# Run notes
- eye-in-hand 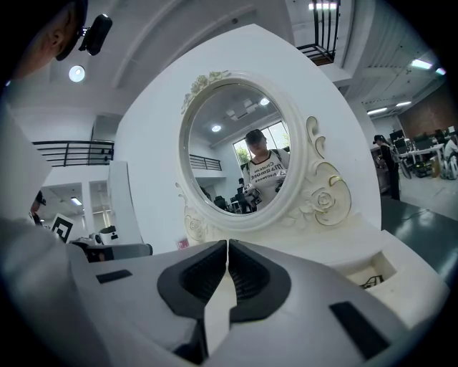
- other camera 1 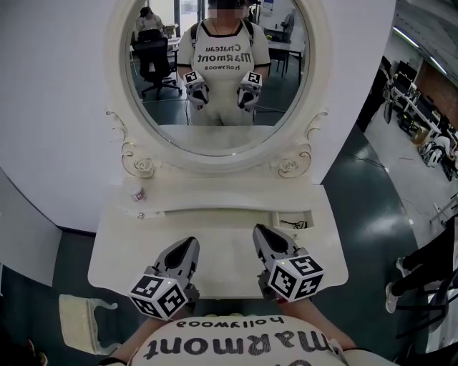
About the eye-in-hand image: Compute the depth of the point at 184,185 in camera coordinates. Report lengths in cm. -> 47.3 cm
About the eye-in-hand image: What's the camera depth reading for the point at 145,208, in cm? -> 75.2 cm
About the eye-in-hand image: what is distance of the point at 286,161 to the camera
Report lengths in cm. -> 28.6 cm
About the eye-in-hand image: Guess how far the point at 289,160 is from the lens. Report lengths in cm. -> 27.4 cm
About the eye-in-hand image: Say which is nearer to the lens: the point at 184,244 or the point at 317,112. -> The point at 317,112
